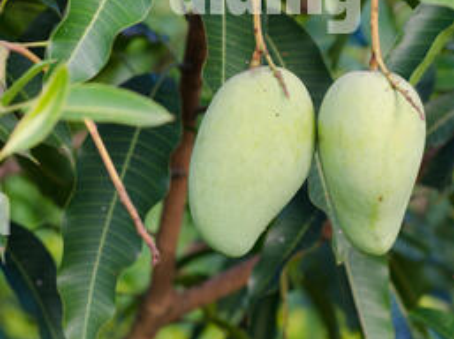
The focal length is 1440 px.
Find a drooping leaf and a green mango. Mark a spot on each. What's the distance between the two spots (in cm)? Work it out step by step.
Drooping leaf: at (108, 218), depth ≈ 103.3 cm
Green mango: at (249, 158), depth ≈ 81.8 cm
Gap in the image plane ≈ 12.3 cm
Depth gap = 103.3 − 81.8 = 21.5 cm
Straight-line distance = √(gap in the image plane² + depth gap²) = √(12.3² + 21.5²) = 24.8 cm
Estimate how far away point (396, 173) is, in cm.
81.8
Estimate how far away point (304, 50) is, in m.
1.058
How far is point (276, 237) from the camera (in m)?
1.166
